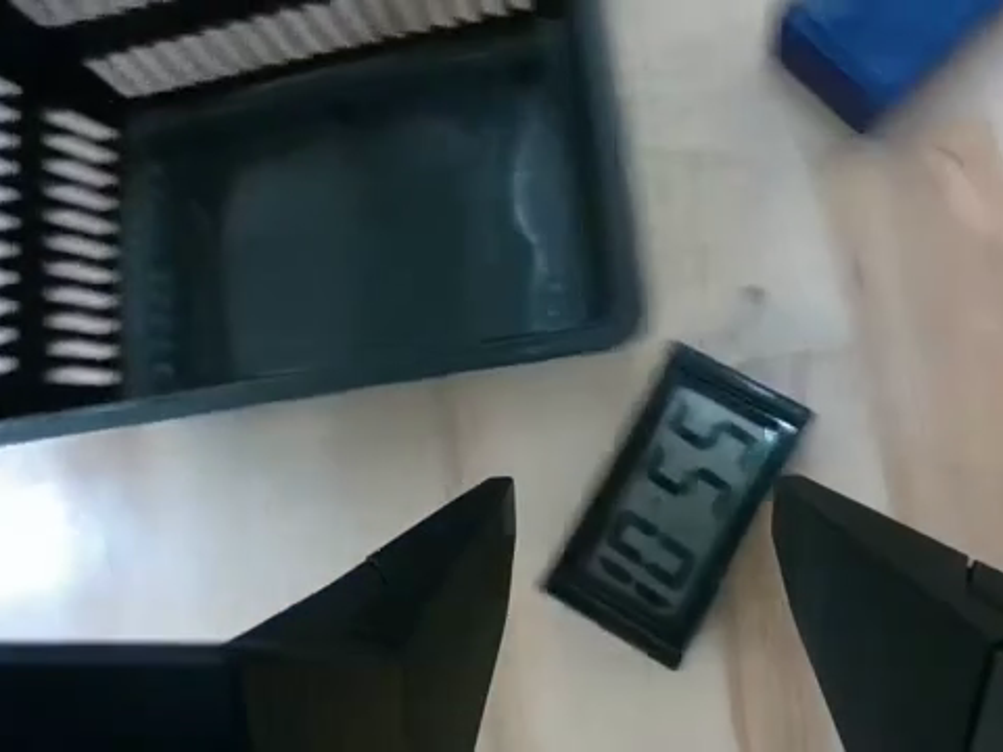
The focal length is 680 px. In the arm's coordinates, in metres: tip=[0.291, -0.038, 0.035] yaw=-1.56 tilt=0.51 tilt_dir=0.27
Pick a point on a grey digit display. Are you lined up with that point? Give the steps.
Grey digit display: pixel (675, 508)
Spot straight below the gripper: (660, 495)
Gap right in the image ≈ 0.003 m
Gap up in the image ≈ -0.003 m
Image right, in the arm's axes = (cos(yaw), sin(yaw)) = (cos(-1.56), sin(-1.56)) = (0.011, -1.000)
Image up, in the arm's axes = (-sin(yaw), cos(yaw)) = (1.000, 0.011)
Move = gap right × image right + gap up × image up = 0.003 × (0.011, -1.000) + (-0.003) × (1.000, 0.011) = (-0.003, -0.003) m
Goal = tip + move = (0.291, -0.038) + (-0.003, -0.003) = (0.288, -0.041) m
Distance to move = √((-0.003)² + (-0.003)²) = 0.004 m
Lined up (within 0.02 m)? 0.004 < 0.02, so yes
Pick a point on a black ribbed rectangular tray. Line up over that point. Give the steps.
Black ribbed rectangular tray: pixel (352, 230)
Spot straight below the gripper: (660, 495)
Gap right in the image ≈ -0.079 m
Gap up in the image ≈ 0.068 m
Image right, in the arm's axes = (cos(yaw), sin(yaw)) = (cos(-1.56), sin(-1.56)) = (0.011, -1.000)
Image up, in the arm's axes = (-sin(yaw), cos(yaw)) = (1.000, 0.011)
Move = gap right × image right + gap up × image up = -0.079 × (0.011, -1.000) + 0.068 × (1.000, 0.011) = (0.067, 0.080) m
Goal = tip + move = (0.291, -0.038) + (0.067, 0.080) = (0.358, 0.042) m
Distance to move = √(0.067² + 0.080²) = 0.104 m
Lined up before the move (within 0.02 m)? 0.104 ≥ 0.02, so no
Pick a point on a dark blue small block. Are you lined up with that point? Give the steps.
Dark blue small block: pixel (878, 47)
Spot straight below the gripper: (660, 495)
Gap right in the image ≈ 0.050 m
Gap up in the image ≈ 0.096 m
Image right, in the arm's axes = (cos(yaw), sin(yaw)) = (cos(-1.56), sin(-1.56)) = (0.011, -1.000)
Image up, in the arm's axes = (-sin(yaw), cos(yaw)) = (1.000, 0.011)
Move = gap right × image right + gap up × image up = 0.050 × (0.011, -1.000) + 0.096 × (1.000, 0.011) = (0.097, -0.049) m
Goal = tip + move = (0.291, -0.038) + (0.097, -0.049) = (0.388, -0.087) m
Distance to move = √(0.097² + (-0.049)²) = 0.109 m
Lined up (within 0.02 m)? 0.109 ≥ 0.02, so no
